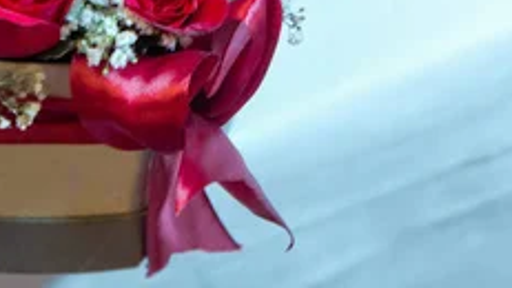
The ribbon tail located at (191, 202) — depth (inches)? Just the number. 26.2
